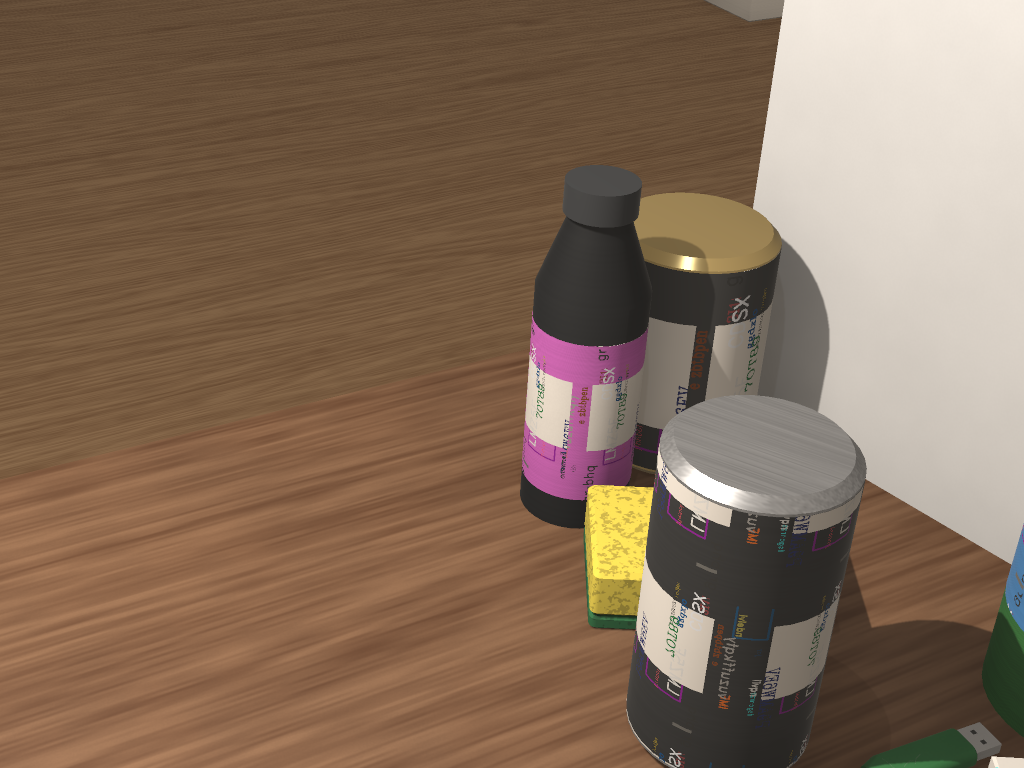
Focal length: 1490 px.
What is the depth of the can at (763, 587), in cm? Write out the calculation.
True span ≈ 6.4 cm
Edges: (643, 572), (839, 597)
Span in the image = √((839 - 643)² + (597 - 572)²) = 198 px
Distance = focal length · true span / span in the image = 1490 · 6.4 / 198 = 48.2 cm
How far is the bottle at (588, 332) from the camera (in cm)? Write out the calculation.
True span ≈ 15.5 cm
Edges: (569, 527), (605, 165)
Span in the image = √((605 - 569)² + (527 - 165)²) = 364 px
Distance = focal length · true span / span in the image = 1490 · 15.5 / 364 = 63.4 cm
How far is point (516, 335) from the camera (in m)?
2.17
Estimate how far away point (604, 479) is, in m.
0.62
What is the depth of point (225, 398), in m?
1.99
